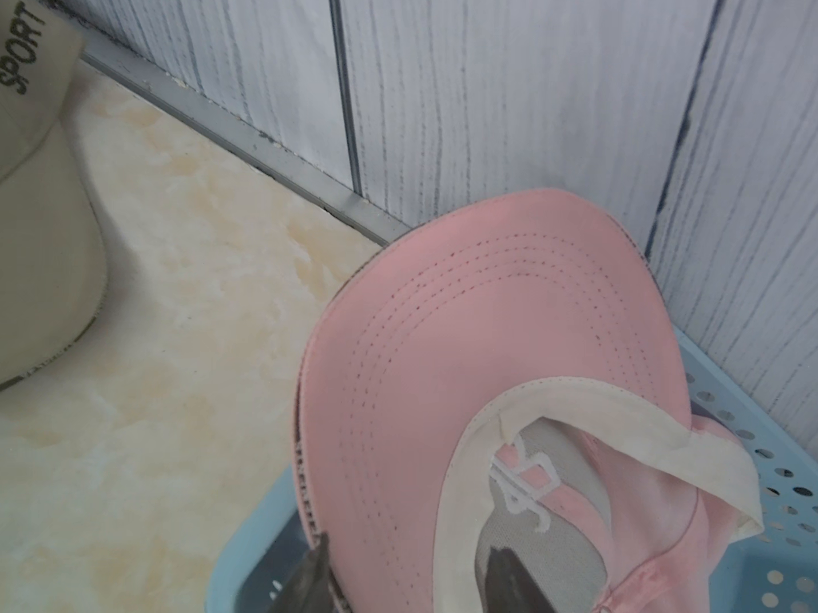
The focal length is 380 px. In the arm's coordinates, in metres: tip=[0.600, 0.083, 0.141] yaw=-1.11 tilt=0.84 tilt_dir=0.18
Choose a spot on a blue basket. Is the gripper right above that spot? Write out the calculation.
Blue basket: pixel (817, 588)
Going straight down, the gripper lands at: (346, 516)
Offset right in the picture ≈ 0.272 m
Offset up in the picture ≈ -0.037 m
Picture right, in the arm's axes = (cos(yaw), sin(yaw)) = (cos(-1.11), sin(-1.11)) = (0.445, -0.896)
Picture up, in the arm's axes = (-sin(yaw), cos(yaw)) = (0.896, 0.445)
Move = offset right * picture right + offset up * picture up = 0.272 * (0.445, -0.896) + (-0.037) * (0.896, 0.445) = (0.088, -0.260) m
Target = tip + move = (0.600, 0.083) + (0.088, -0.260) = (0.688, -0.177) m
Length of the move = sqrt(0.088^2 + (-0.260)^2) = 0.274 m
Lined up (within 0.02 m)? 0.274 >= 0.02, so no
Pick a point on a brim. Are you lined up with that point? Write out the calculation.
Brim: pixel (512, 295)
Going straight down, the gripper lands at: (346, 516)
Offset right in the picture ≈ 0.045 m
Offset up in the picture ≈ 0.079 m
Picture right, in the arm's axes = (cos(yaw), sin(yaw)) = (cos(-1.11), sin(-1.11)) = (0.445, -0.896)
Picture up, in the arm's axes = (-sin(yaw), cos(yaw)) = (0.896, 0.445)
Move = offset right * picture right + offset up * picture up = 0.045 * (0.445, -0.896) + 0.079 * (0.896, 0.445) = (0.091, -0.005) m
Target = tip + move = (0.600, 0.083) + (0.091, -0.005) = (0.691, 0.078) m
Length of the move = sqrt(0.091^2 + (-0.005)^2) = 0.091 m
Lined up (within 0.02 m)? 0.091 >= 0.02, so no
